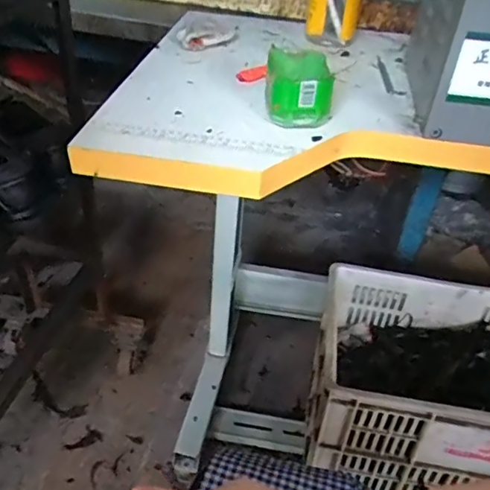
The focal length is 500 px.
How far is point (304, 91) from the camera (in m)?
0.58
